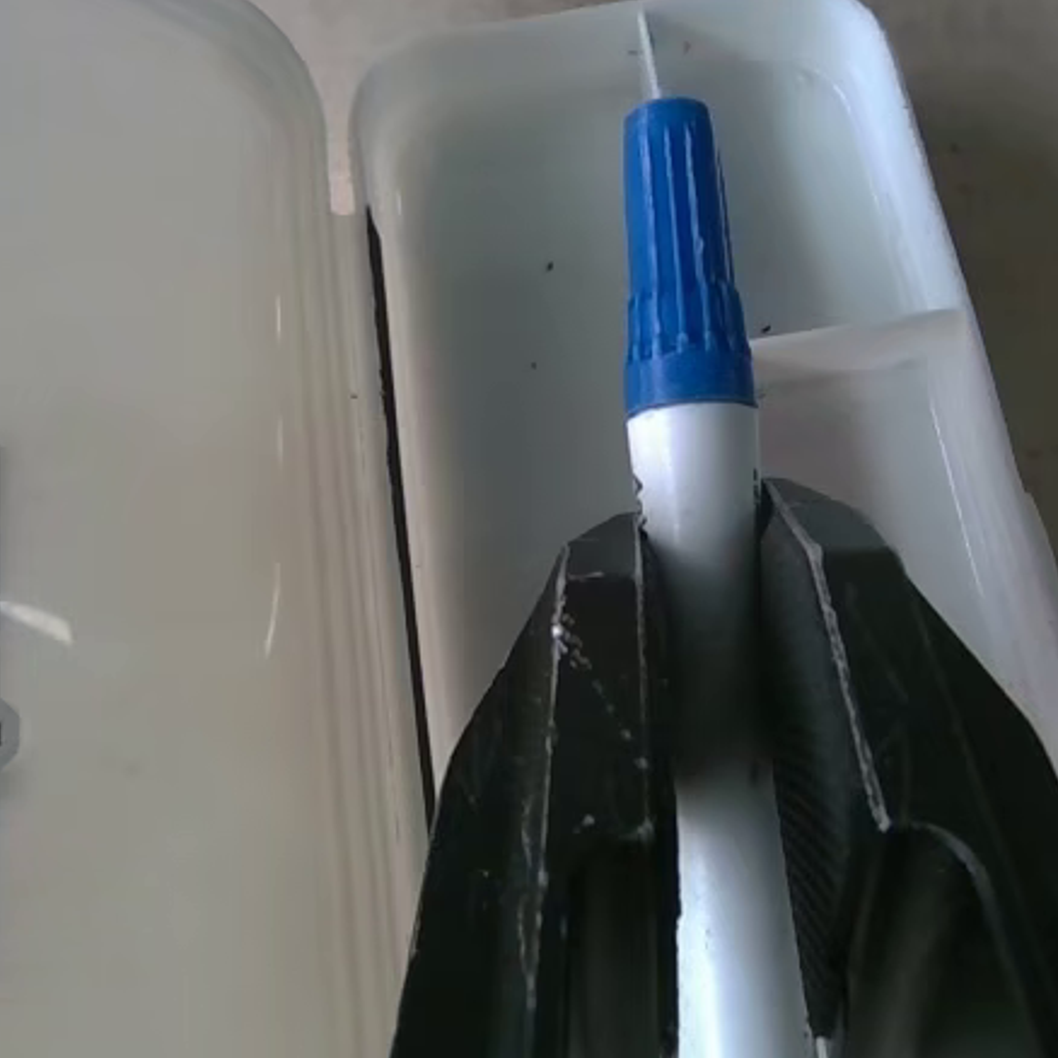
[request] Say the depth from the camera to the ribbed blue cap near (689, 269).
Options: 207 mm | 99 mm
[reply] 99 mm
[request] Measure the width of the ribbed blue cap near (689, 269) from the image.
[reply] 11 mm
